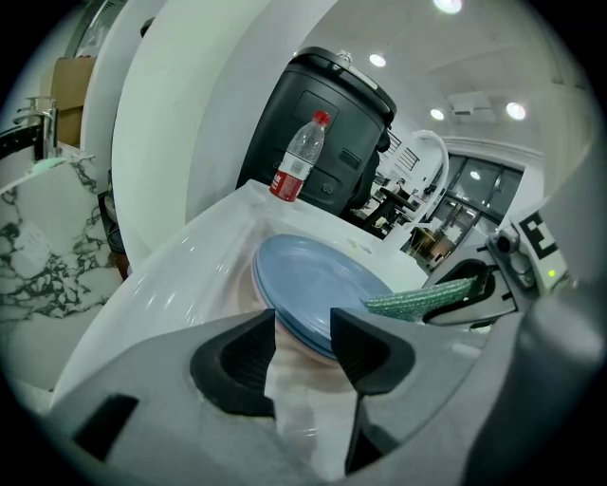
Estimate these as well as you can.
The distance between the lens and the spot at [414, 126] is 3.96 metres.
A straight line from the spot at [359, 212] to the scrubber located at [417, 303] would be 0.95 metres long.
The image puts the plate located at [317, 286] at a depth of 0.17 metres.
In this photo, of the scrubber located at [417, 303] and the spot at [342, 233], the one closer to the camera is the scrubber located at [417, 303].
